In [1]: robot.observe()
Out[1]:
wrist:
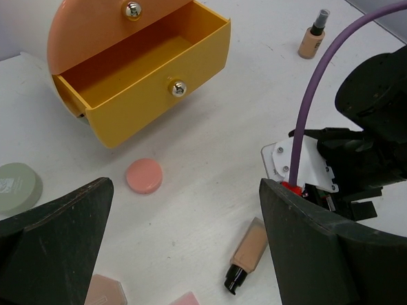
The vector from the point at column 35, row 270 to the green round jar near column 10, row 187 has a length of 38.1 centimeters.
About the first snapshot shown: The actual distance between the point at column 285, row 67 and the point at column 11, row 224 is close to 56.9 centimeters.
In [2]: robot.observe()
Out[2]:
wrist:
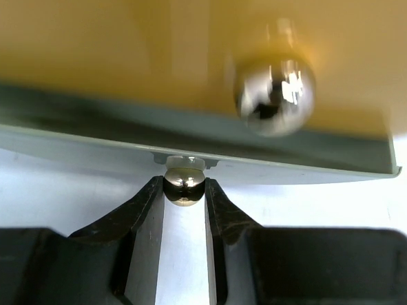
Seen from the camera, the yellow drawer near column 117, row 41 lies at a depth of 7.6 centimeters.
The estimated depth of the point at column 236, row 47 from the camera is 7.8 centimeters.
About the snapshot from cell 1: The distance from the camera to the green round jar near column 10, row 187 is 38.1 centimeters.
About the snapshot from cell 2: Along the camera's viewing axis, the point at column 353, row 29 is 7.4 centimeters out.
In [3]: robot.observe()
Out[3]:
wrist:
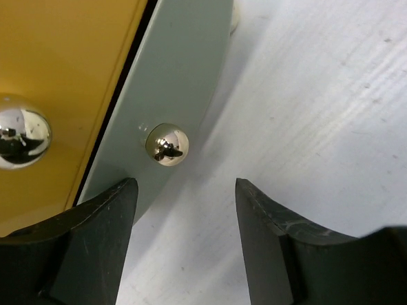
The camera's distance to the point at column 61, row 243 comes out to 6.9 centimeters.
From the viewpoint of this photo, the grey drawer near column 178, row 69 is 13.2 centimeters away.
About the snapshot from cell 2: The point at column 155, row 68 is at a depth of 8.7 centimeters.
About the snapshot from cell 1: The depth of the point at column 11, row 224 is 8.2 centimeters.
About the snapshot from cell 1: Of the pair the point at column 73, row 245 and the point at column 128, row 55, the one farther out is the point at column 128, row 55.
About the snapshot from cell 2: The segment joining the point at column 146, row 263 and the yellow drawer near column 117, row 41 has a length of 7.1 centimeters.
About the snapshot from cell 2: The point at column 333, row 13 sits 7.0 centimeters from the camera.
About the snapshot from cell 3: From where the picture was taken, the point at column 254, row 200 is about 10.8 centimeters away.
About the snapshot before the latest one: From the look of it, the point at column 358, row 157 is 15.1 centimeters from the camera.
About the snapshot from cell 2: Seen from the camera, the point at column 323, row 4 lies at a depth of 6.7 centimeters.
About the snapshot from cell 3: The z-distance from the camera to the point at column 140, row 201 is 16.8 centimeters.
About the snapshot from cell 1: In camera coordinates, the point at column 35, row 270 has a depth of 7.9 centimeters.
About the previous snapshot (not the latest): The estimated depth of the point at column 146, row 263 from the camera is 9.0 centimeters.
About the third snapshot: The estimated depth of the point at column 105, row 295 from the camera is 10.2 centimeters.
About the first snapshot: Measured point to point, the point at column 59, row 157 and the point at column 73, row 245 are 38.7 centimeters apart.
